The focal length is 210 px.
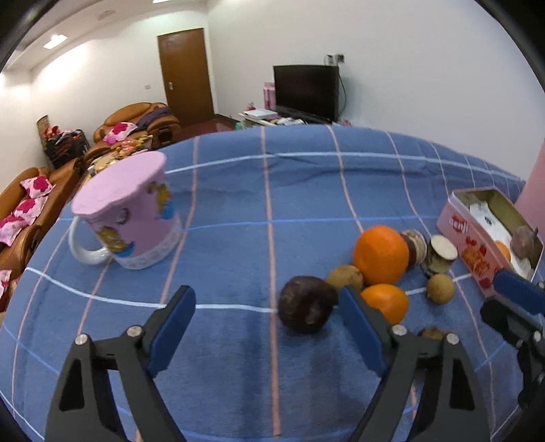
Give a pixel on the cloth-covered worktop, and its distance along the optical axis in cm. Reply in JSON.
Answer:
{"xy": [238, 211], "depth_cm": 22.0}

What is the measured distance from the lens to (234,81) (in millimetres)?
2571

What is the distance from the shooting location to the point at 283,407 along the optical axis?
8.9cm

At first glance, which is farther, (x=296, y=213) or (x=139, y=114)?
(x=139, y=114)

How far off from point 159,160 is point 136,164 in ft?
0.092

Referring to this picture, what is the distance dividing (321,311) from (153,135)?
3151mm

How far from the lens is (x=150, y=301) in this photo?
146 mm

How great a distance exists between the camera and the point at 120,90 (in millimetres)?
2355

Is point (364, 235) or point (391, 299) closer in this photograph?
point (391, 299)

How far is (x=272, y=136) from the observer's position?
0.789 ft

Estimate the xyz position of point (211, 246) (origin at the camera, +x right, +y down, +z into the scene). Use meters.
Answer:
(-0.051, 0.013, 0.188)

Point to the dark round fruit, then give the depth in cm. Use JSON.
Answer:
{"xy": [307, 308], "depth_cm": 11.6}

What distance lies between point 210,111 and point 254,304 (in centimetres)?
446.9

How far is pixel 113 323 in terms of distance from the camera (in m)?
0.127

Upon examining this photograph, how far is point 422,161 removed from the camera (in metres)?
0.223

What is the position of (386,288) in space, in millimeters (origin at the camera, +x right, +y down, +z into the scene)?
(77, 36, 114)

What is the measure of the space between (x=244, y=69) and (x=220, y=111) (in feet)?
4.765

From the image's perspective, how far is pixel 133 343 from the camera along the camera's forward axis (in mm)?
59

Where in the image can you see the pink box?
(467,245)

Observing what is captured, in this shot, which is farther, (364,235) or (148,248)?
(148,248)
